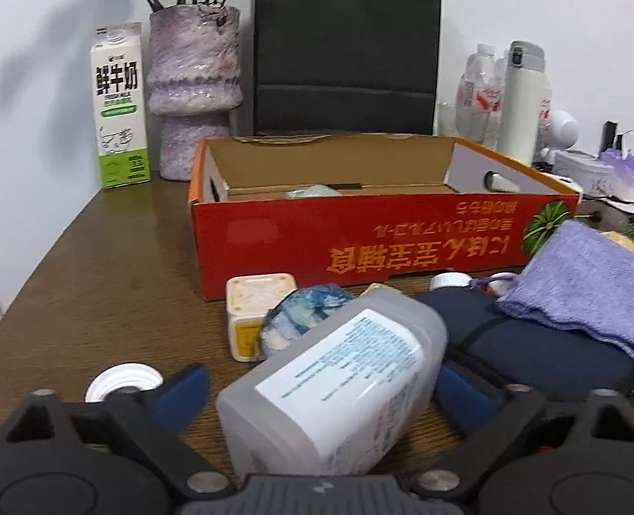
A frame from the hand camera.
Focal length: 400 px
Question: Is point (123, 429) or point (158, 360) the nearer one? Answer in a sentence.
Answer: Between point (123, 429) and point (158, 360), the one more in the foreground is point (123, 429).

Question: point (513, 19) further from lens than point (428, 25)
Answer: yes

Question: What's the 3D distance point (603, 209) to point (158, 360)? Answer in cm. Answer in a sentence.
Answer: The real-world distance between point (603, 209) and point (158, 360) is approximately 61.7 cm.

Question: Distance from camera: which is greater, point (340, 507) or point (603, 209)? Answer in a sentence.
Answer: Given point (340, 507) and point (603, 209), the farther one from the lens is point (603, 209).

Question: Distance of point (622, 72) from the lens? Answer in cm. Answer in a sentence.
Answer: By my estimate, point (622, 72) is 66.2 cm from the camera.

